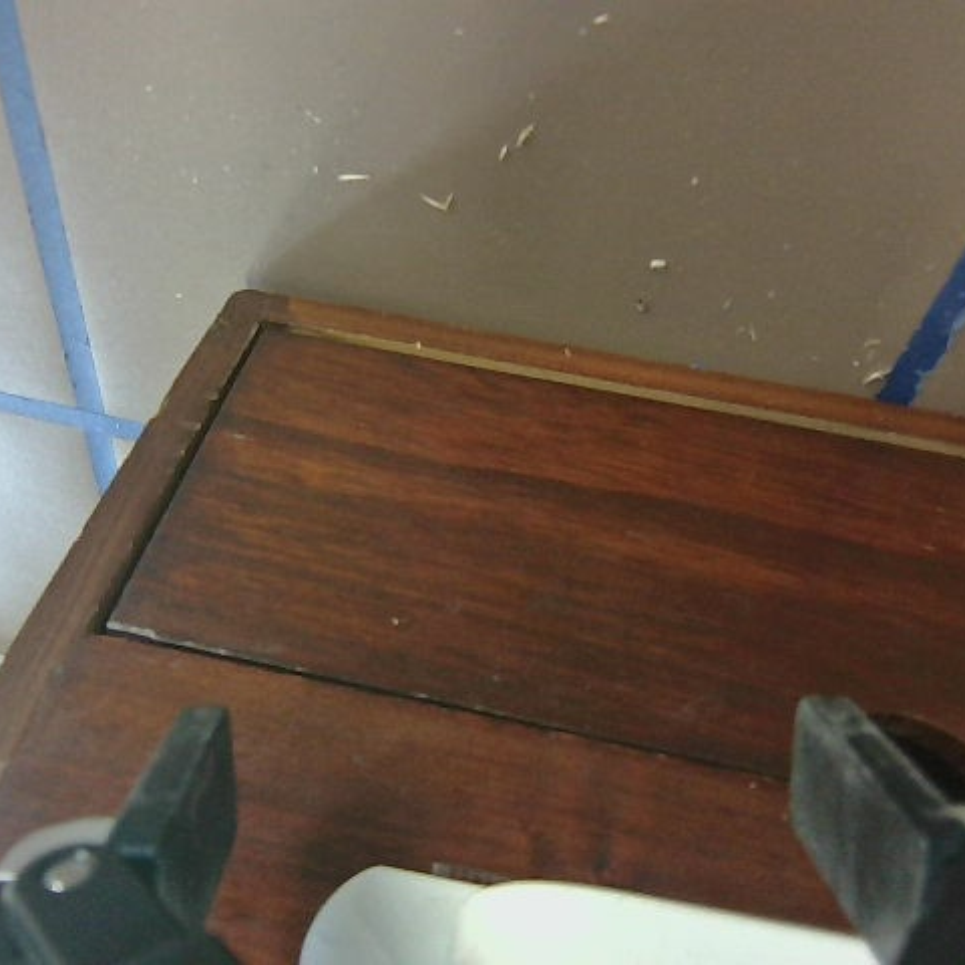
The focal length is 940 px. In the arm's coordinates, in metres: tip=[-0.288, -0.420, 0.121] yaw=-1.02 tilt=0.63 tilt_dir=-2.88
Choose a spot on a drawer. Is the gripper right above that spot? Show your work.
Drawer: pixel (592, 584)
Where the gripper would land: (593, 289)
Offset right in the image ≈ 0.009 m
Offset up in the image ≈ -0.020 m
Image right, in the arm's axes = (cos(yaw), sin(yaw)) = (cos(-1.02), sin(-1.02)) = (0.523, -0.852)
Image up, in the arm's axes = (-sin(yaw), cos(yaw)) = (0.852, 0.523)
Move = offset right × image right + offset up × image up = 0.009 × (0.523, -0.852) + (-0.020) × (0.852, 0.523) = (-0.012, -0.018) m
Goal = tip + move = (-0.288, -0.420) + (-0.012, -0.018) = (-0.300, -0.438) m
Length of the move = √((-0.012)² + (-0.018)²) = 0.022 m
Lined up (within 0.02 m)? 0.022 ≥ 0.02, so no
